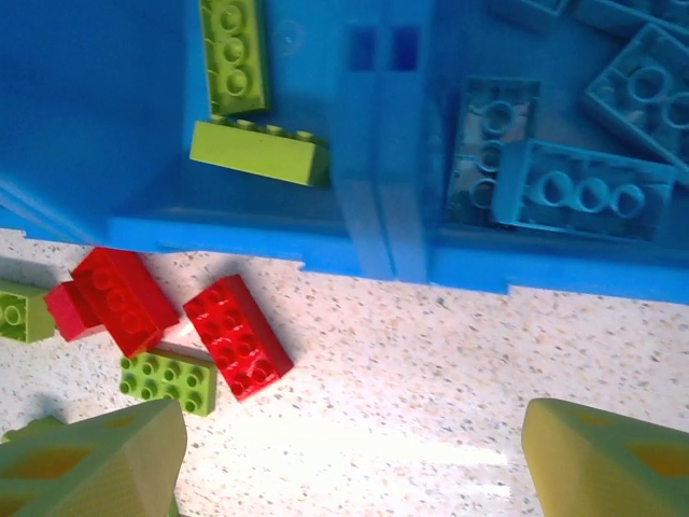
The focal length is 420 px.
Camera frame vertical offset sign from the tool axis for the small green lego at (230, 22) - Up.
the long green brick at (242, 145) left-right offset from the fingertips - Left 0.05 m.
forward gripper travel left to the long green brick at (242, 145) - 0.13 m.
the long red lego at (248, 352) lateral offset from jaws - Left 0.05 m.
the small green lego at (230, 22) lateral side relative to the gripper - Left.
wrist cam up-down from the gripper's centerline to the long green brick at (242, 145) - Up 0.03 m.
